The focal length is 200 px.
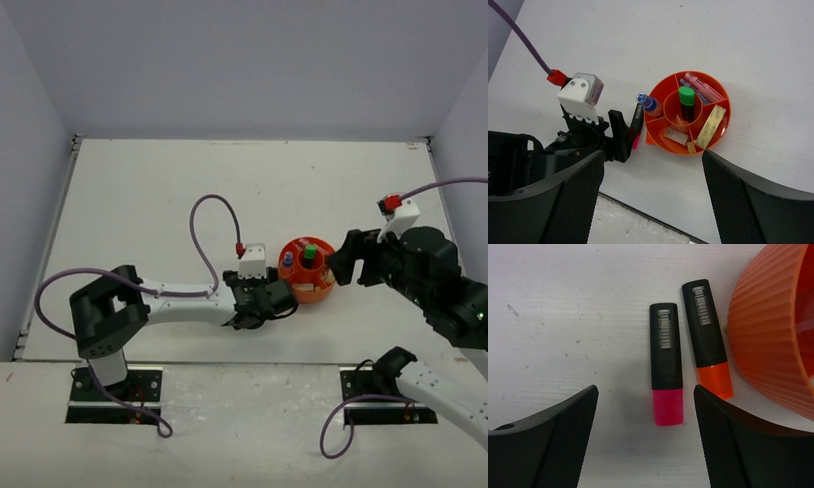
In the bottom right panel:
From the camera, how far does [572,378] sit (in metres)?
0.177

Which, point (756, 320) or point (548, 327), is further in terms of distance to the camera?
point (548, 327)

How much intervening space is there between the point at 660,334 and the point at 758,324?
7.5 centimetres

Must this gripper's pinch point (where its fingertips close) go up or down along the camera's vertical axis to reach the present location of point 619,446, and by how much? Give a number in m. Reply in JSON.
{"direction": "down", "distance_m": 0.049}

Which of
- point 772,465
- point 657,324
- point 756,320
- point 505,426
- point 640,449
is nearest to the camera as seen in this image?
point 772,465

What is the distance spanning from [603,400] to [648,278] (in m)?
0.115

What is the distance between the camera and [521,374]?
0.174m

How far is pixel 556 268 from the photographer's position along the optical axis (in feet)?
0.552

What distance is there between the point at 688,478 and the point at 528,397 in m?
0.167

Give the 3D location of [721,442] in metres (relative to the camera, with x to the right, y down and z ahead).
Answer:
(0.032, 0.035, 0.093)

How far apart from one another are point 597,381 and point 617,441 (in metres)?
0.059

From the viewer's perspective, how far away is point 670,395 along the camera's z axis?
16.8cm

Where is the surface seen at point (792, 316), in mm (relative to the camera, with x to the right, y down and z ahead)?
(61, -23, 87)

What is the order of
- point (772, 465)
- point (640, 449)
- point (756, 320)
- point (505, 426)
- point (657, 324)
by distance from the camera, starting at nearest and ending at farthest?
point (772, 465)
point (505, 426)
point (756, 320)
point (657, 324)
point (640, 449)

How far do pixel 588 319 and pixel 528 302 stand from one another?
0.052 metres

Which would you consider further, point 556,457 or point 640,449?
point 640,449

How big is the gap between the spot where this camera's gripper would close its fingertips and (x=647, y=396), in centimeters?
3.4

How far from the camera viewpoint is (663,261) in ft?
0.568

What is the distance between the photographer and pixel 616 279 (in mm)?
172

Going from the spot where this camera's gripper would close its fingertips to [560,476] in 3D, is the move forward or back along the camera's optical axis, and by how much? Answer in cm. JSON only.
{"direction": "back", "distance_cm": 5.8}

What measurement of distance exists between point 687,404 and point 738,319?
87 mm

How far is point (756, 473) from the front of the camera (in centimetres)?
6.5

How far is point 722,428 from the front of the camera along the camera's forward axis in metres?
0.091

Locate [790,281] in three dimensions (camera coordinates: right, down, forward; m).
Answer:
(0.061, -0.038, 0.087)

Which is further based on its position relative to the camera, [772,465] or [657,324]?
[657,324]

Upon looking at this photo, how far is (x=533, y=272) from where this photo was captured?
6.59 inches

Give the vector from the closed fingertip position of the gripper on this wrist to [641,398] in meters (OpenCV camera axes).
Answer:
(-0.004, 0.004, 0.034)
